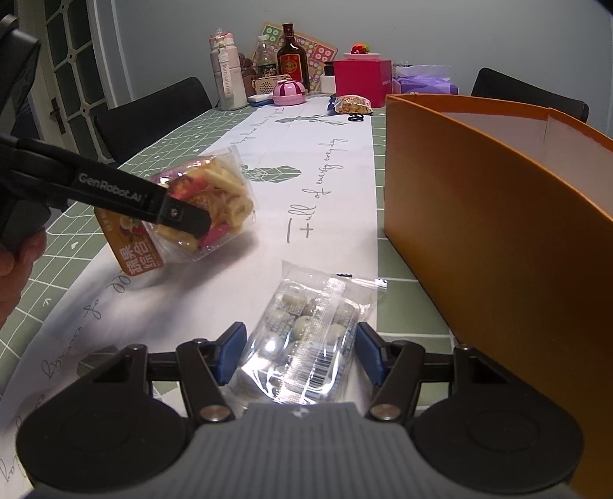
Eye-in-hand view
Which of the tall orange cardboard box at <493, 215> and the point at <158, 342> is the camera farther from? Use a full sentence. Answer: Out of the tall orange cardboard box at <493, 215> and the point at <158, 342>, the one further from the camera is the point at <158, 342>.
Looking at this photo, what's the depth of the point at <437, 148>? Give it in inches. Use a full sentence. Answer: The camera is separated from the point at <437, 148> by 5.5 in.
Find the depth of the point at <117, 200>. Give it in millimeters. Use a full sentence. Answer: Measured from the camera, the point at <117, 200> is 113 mm away.
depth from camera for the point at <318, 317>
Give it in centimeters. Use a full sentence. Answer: The point at <318, 317> sits 14.3 cm from the camera.
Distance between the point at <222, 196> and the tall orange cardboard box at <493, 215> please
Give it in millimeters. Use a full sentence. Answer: Measured point to point, the point at <222, 196> and the tall orange cardboard box at <493, 215> are 175 mm apart.
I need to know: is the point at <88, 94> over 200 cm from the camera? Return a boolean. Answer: False
